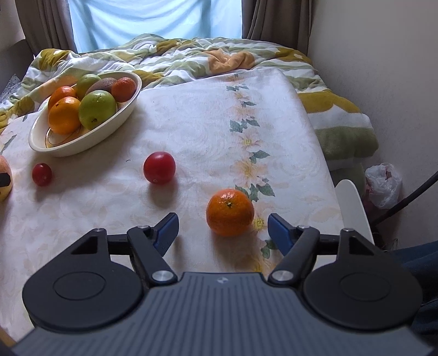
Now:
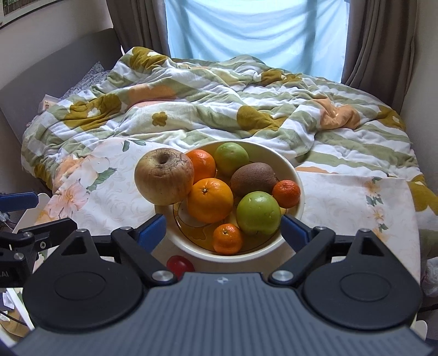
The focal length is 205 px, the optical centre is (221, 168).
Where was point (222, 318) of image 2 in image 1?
on the gripper
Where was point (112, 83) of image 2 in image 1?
[26, 88]
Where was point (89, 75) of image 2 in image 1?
[7, 88]
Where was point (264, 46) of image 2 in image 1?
[162, 23]
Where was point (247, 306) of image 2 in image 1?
on the gripper
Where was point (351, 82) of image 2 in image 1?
[250, 36]
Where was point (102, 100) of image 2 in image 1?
[18, 105]
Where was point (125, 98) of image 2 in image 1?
[36, 97]
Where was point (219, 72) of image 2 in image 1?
[117, 52]
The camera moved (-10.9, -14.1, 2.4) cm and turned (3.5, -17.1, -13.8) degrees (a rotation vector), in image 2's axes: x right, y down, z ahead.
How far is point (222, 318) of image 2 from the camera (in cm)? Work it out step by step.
In image 1: it moves with the camera, so can't triangulate
Depth ~ 4.0 cm
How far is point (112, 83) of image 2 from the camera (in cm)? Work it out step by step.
In image 1: (26, 88)
Lens distortion: too large to triangulate
Depth ~ 92.8 cm
